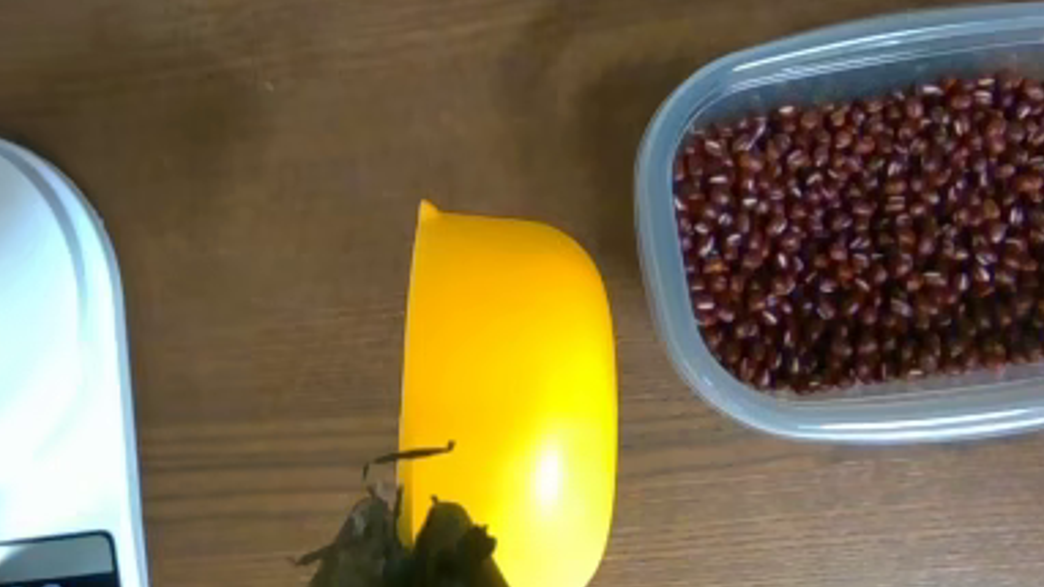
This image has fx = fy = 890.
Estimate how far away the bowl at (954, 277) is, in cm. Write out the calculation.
Actual span ≈ 12.2 cm
Opposite edges: (911, 15), (981, 435)
Span in the image = √((981 - 911)² + (435 - 15)²) = 426 px
Distance from the camera = focal length × actual span / span in the image = 890 × 12.2 / 426 = 25.5 cm
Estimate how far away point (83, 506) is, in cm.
32.6
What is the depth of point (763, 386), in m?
0.276
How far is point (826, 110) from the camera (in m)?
0.290
